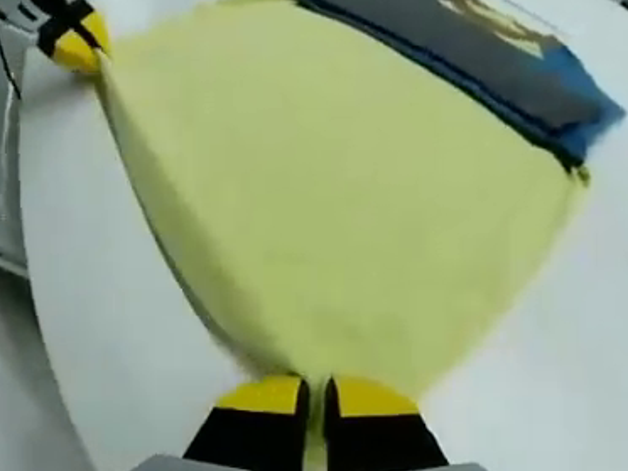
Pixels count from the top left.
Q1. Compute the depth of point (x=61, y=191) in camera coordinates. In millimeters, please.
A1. 182 mm

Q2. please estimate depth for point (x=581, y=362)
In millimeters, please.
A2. 121 mm

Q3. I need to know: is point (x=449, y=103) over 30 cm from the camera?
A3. no

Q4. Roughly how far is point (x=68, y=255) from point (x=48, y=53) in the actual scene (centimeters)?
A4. 17.7 cm

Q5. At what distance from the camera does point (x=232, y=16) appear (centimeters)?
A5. 28.1 cm

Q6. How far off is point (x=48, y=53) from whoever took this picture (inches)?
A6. 7.8 in

